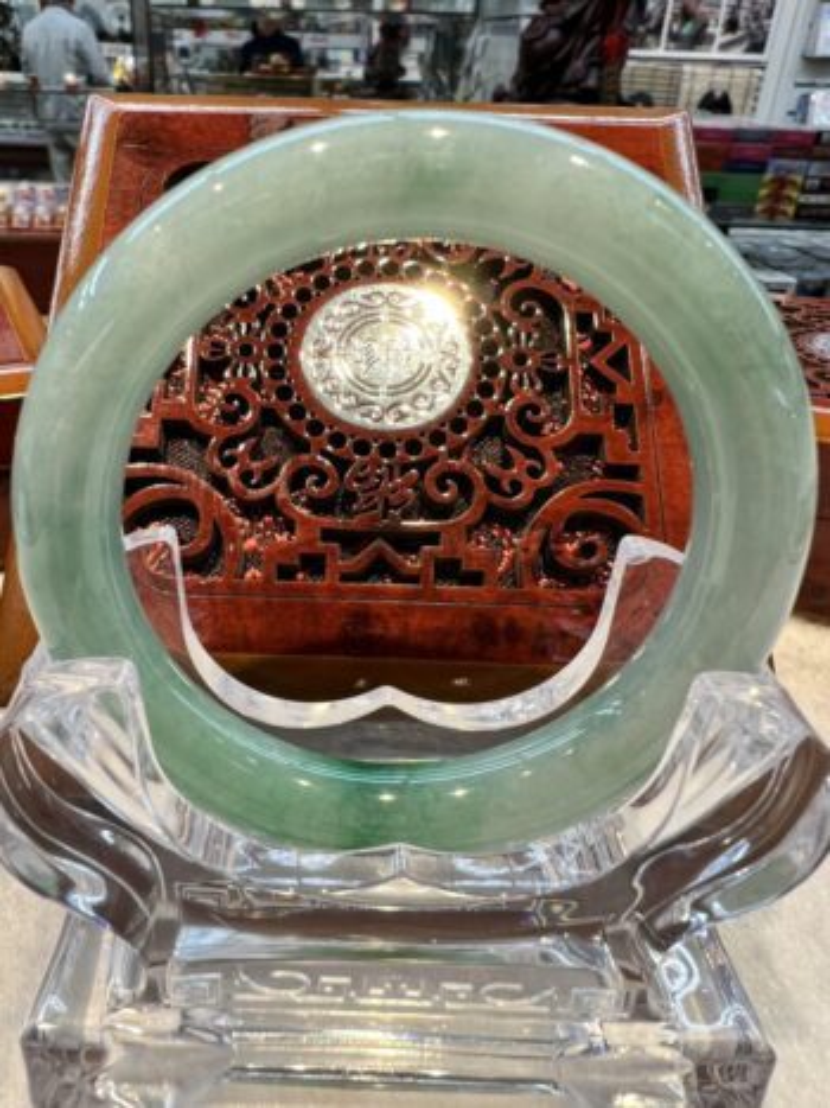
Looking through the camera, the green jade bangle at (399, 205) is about 6.0 inches away.
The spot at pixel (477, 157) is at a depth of 5.9 inches.
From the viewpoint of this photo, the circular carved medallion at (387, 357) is 8.3 inches away.
